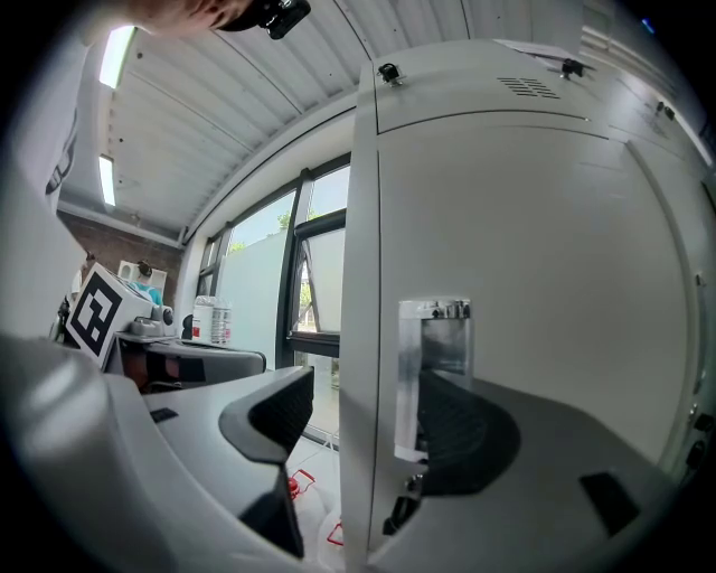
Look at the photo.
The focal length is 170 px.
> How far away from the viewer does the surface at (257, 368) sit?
That's 0.138 meters.
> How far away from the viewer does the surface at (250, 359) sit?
That's 0.133 meters.
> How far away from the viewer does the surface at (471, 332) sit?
That's 0.084 meters.
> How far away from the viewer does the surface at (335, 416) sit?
That's 0.965 meters.
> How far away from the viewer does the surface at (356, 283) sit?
That's 0.123 meters.
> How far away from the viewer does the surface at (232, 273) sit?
That's 1.769 meters.
